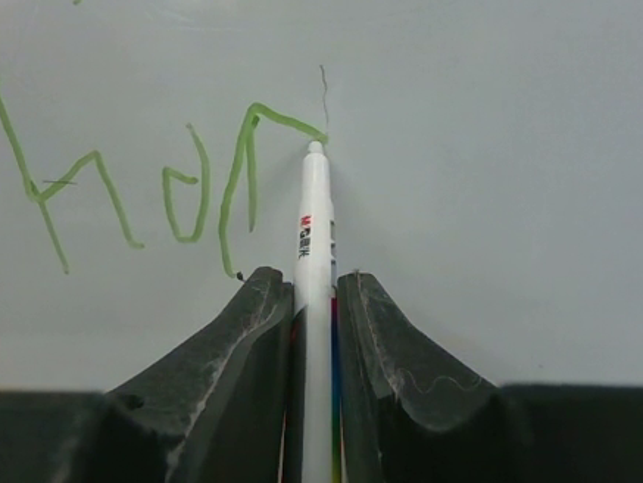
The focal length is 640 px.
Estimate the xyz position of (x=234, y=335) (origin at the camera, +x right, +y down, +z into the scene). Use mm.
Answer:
(-13, 14, 100)

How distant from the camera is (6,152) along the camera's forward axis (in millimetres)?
203

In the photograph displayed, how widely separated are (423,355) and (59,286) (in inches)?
7.08

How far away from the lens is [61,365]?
258 mm

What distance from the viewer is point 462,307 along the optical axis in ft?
0.75

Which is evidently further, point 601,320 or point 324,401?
point 601,320

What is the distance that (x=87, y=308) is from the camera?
240 mm

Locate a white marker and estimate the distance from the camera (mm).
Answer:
(312,221), 162 mm

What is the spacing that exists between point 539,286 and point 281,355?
141mm

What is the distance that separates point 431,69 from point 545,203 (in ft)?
0.20

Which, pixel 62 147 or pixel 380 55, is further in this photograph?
pixel 62 147

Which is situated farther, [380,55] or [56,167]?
[56,167]

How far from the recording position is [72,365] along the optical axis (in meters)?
0.26

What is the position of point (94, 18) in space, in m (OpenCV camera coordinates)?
(-0.064, -0.063, 0.176)

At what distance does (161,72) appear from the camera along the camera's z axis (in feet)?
0.60

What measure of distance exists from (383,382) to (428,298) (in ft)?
0.49

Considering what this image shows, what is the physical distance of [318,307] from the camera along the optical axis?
136 mm

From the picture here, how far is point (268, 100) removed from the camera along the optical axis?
18.7cm
